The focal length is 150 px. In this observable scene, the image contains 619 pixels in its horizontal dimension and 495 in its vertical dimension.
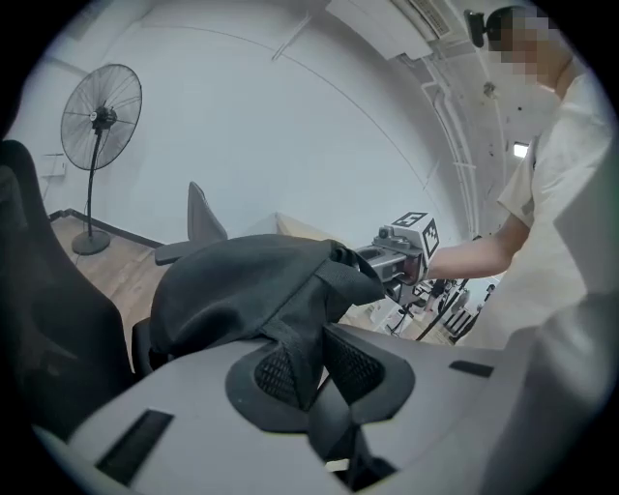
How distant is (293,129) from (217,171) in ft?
2.462

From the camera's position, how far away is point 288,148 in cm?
112.9

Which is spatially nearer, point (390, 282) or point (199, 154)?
point (390, 282)

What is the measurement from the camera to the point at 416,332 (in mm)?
2128

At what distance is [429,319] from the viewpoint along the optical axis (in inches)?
102.56

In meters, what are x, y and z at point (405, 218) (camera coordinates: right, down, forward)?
(0.177, -0.058, 0.242)

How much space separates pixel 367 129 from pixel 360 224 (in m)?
1.118

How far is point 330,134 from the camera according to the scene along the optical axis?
1.177 m

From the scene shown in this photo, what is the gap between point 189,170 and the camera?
0.921 metres

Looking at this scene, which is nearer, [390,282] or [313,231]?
[390,282]

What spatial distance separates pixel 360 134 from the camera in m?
1.254

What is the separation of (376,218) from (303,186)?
3.613 feet

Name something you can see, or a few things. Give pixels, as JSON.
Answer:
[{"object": "bag", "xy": [242, 289]}]

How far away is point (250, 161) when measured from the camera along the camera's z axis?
1.076m

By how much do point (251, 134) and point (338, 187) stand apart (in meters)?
0.965

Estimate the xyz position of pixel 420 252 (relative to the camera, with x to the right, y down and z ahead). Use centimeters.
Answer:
(16.5, 0.6, 19.0)

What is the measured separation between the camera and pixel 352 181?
4.853 feet

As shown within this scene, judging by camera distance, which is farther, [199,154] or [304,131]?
[304,131]
